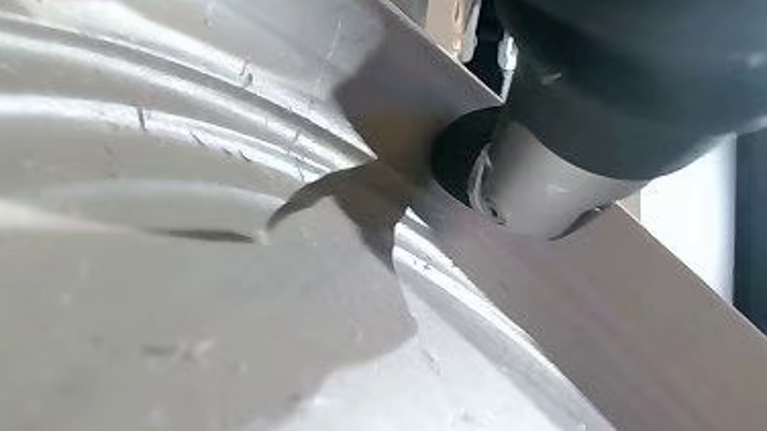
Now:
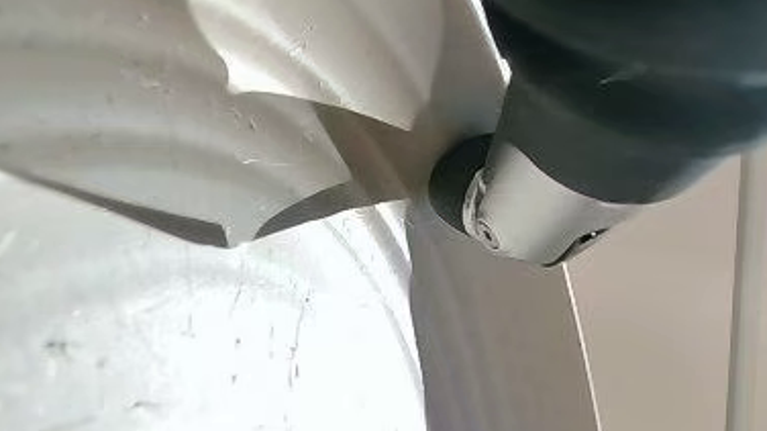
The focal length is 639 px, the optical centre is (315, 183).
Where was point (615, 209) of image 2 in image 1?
on the gripper
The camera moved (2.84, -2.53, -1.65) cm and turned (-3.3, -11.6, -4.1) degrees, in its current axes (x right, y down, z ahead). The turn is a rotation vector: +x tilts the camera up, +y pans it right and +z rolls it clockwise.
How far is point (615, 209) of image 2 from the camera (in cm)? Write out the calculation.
In image 1: it moves with the camera, so can't triangulate
Depth ≈ 8.7 cm
